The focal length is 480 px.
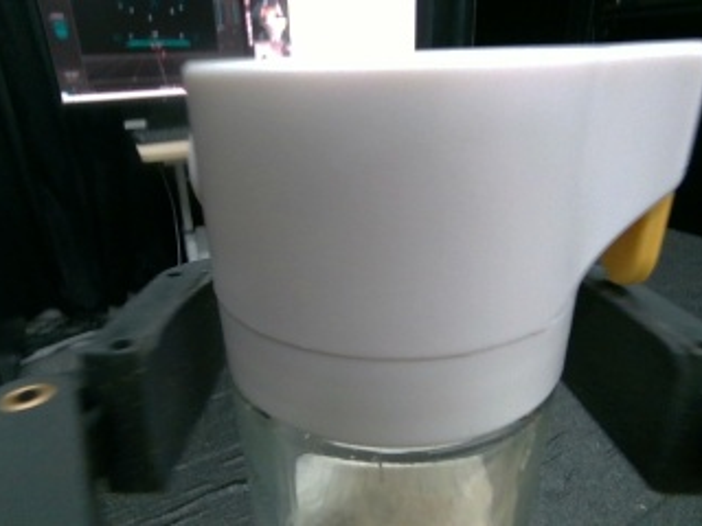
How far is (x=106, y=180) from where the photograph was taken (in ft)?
5.767

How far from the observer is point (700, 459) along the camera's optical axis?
0.220 ft

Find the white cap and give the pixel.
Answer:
(422, 231)

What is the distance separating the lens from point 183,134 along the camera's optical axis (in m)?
1.445

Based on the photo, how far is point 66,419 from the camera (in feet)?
0.194

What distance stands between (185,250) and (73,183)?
0.485 m

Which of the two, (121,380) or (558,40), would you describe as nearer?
(121,380)

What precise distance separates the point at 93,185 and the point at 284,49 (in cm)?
86.7

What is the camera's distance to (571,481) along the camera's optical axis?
15.9cm

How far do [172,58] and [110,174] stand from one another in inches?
20.64

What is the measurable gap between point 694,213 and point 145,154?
1432 mm

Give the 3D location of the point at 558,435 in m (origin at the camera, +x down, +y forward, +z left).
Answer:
(0.064, 0.178, -0.077)

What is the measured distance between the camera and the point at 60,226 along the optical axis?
5.680ft

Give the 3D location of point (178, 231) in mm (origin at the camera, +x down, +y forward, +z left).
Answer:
(-118, 1729, 635)

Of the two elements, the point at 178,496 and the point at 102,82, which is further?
the point at 102,82

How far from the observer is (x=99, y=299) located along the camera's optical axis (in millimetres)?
1865

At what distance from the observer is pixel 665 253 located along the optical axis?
0.333 metres

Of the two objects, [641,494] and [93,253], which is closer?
[641,494]
